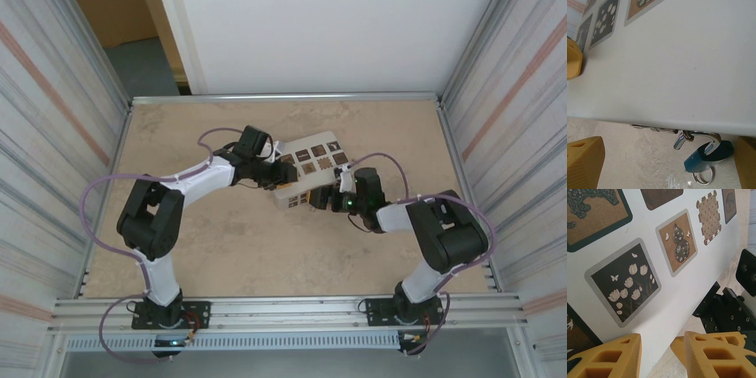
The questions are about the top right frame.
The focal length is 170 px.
Operator: In the image, to point at the white box near (704, 43), up or down for the end effector?
Robot: up
Operator: How far is the white box near (704, 43) displaced sideways from the gripper fingers? In centimetres, please. Just the number. Use signs: + is right.
Robot: 1.0
